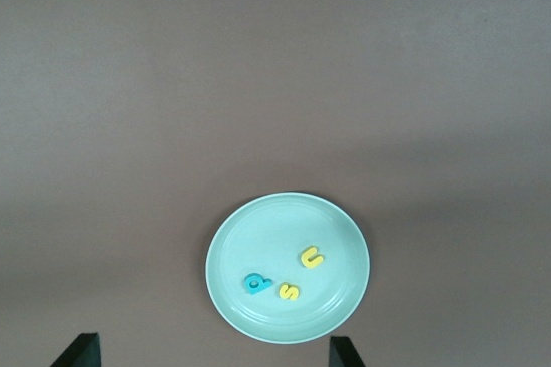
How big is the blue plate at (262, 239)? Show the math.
True size: about 19.6 cm
Edges: (206, 268), (369, 268)
Size in the image = 369 - 206 = 163 px
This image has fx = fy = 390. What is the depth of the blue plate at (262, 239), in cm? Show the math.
Distance = focal length * true size / size in the image = 390 * 19.6 / 163 = 46.9 cm
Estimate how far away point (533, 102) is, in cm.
44.3
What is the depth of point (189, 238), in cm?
48.3
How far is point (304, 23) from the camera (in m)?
0.422
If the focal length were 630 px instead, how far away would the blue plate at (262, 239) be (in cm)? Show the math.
Distance = focal length * true size / size in the image = 630 * 19.6 / 163 = 75.8 cm
